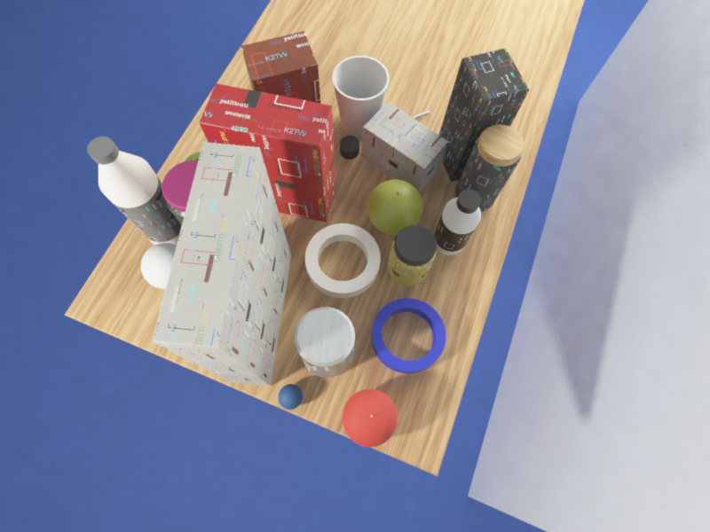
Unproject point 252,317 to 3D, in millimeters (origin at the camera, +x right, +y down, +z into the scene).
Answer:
(-109, 55, 489)

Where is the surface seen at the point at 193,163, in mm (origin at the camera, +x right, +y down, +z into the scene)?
(-215, -136, 607)

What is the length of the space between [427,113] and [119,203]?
0.520 metres

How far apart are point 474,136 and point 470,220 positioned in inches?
5.03

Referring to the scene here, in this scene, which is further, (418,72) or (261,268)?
(418,72)

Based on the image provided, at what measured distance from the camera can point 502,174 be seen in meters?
0.634

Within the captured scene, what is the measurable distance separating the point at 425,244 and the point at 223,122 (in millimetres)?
300

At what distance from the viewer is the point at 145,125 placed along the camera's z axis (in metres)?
1.817

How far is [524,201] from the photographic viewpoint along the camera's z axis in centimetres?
172.6

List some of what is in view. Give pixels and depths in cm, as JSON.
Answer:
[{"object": "bottle", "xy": [458, 222], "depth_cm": 62.6}, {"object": "box", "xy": [479, 104], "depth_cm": 59.6}, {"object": "jar", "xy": [492, 163], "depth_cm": 61.9}]

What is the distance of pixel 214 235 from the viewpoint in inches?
16.31

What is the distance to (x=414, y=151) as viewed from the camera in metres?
0.690

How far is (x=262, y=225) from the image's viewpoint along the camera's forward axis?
0.493 meters

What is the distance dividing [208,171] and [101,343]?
1318 millimetres

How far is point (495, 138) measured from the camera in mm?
619

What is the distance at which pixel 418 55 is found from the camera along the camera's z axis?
86.3 cm

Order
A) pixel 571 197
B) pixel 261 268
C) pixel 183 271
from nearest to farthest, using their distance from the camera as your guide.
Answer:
1. pixel 183 271
2. pixel 261 268
3. pixel 571 197

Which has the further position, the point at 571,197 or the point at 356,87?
the point at 571,197
